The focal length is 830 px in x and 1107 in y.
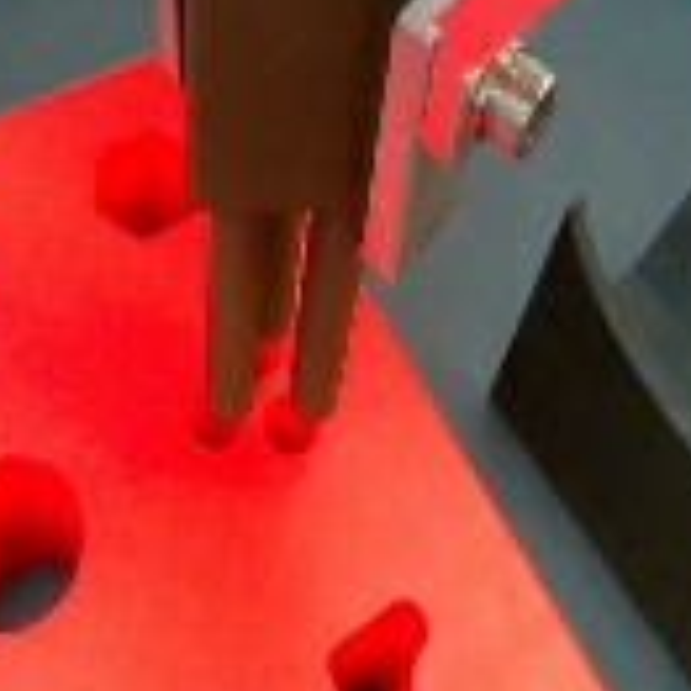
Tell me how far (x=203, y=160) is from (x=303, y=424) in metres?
0.101

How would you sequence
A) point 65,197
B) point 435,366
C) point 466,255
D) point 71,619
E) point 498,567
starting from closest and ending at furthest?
point 71,619, point 498,567, point 65,197, point 435,366, point 466,255

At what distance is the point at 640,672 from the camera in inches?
10.28

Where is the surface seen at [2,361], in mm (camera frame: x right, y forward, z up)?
(-92, 212, -3)

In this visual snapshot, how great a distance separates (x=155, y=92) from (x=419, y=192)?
16.3 cm

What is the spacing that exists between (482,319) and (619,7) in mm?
176

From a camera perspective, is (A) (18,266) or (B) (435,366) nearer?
(A) (18,266)

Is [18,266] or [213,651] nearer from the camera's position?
[213,651]

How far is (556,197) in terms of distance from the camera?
0.347 metres

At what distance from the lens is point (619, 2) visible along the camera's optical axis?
415 mm

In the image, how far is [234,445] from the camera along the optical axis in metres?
0.214

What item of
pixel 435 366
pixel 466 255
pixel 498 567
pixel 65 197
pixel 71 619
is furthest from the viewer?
pixel 466 255

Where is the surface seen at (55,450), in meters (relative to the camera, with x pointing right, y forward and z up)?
(-0.074, 0.204, -0.020)

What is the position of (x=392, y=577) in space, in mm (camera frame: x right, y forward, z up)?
(11, 206, -42)

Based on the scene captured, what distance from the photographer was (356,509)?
213mm

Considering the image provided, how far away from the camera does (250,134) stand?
0.440 ft

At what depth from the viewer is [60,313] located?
0.222 meters

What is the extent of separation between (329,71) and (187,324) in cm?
11.1

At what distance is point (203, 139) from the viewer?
0.134 meters

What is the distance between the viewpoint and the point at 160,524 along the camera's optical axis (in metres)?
0.201

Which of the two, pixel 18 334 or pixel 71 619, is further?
pixel 18 334

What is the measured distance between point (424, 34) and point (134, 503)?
0.127m
